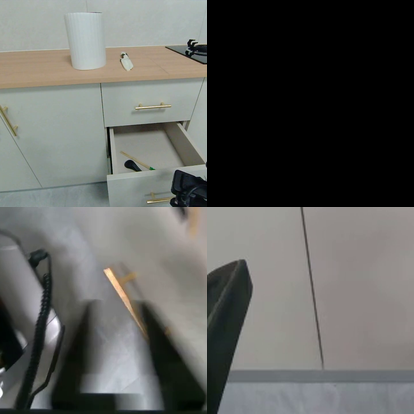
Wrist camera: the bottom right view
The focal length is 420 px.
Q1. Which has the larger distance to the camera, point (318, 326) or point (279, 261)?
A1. Point (318, 326)

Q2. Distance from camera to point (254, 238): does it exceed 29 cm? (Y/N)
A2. Y

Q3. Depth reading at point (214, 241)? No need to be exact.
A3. 60 cm

